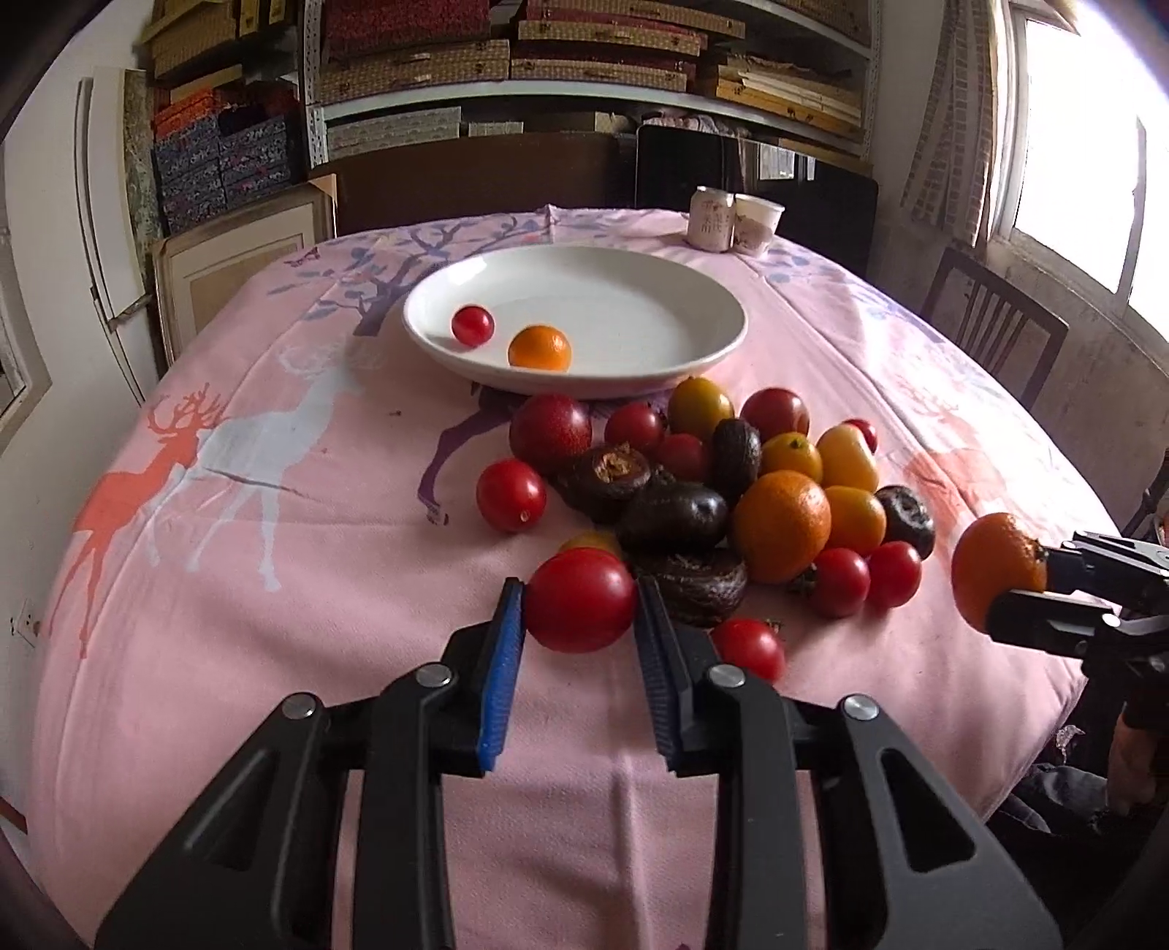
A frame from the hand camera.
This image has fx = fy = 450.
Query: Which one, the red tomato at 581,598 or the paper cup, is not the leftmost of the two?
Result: The paper cup.
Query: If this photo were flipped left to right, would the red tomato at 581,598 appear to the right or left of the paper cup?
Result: Right.
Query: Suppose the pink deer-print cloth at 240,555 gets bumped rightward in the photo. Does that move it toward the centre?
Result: Yes.
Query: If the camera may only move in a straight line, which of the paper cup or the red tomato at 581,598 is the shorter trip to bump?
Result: The red tomato.
